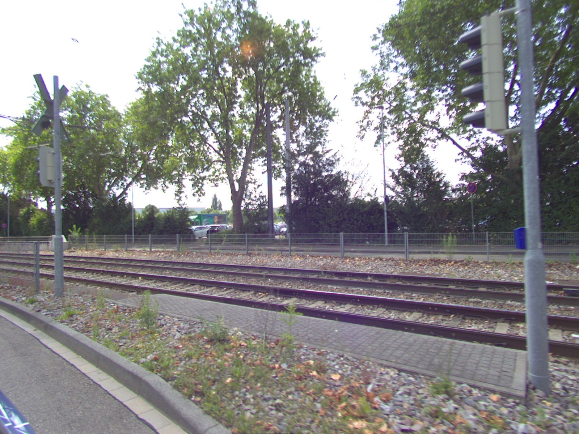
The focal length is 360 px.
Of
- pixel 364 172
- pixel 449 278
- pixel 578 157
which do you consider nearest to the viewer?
pixel 449 278

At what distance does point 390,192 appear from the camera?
945 inches

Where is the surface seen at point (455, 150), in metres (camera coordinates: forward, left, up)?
(21.67, -9.80, 3.79)

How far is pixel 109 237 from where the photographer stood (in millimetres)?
41206

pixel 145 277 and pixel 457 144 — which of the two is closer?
pixel 145 277

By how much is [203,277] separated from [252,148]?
20.5 m

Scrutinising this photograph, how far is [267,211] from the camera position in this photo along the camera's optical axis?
2968 centimetres

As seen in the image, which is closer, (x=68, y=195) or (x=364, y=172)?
(x=364, y=172)

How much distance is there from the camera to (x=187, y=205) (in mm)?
34598

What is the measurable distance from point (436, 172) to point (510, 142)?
15.7ft

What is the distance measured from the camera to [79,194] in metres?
47.8

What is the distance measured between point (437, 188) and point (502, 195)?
14.6 feet

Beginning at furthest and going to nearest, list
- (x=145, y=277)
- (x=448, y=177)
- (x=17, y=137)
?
1. (x=17, y=137)
2. (x=448, y=177)
3. (x=145, y=277)

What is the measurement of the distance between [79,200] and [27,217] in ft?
41.6

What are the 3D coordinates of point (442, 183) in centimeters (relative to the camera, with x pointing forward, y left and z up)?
(2403, -1004, 213)

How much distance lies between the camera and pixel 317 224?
84.9ft

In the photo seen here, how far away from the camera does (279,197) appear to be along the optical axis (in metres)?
28.0

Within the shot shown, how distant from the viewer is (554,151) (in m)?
18.6

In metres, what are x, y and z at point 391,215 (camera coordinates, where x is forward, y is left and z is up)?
(24.06, -6.69, 0.14)

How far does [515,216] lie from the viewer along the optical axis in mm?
19620

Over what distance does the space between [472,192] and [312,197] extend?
10.1 meters

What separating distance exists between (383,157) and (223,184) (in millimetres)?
18643

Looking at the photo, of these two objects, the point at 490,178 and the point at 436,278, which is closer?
the point at 436,278
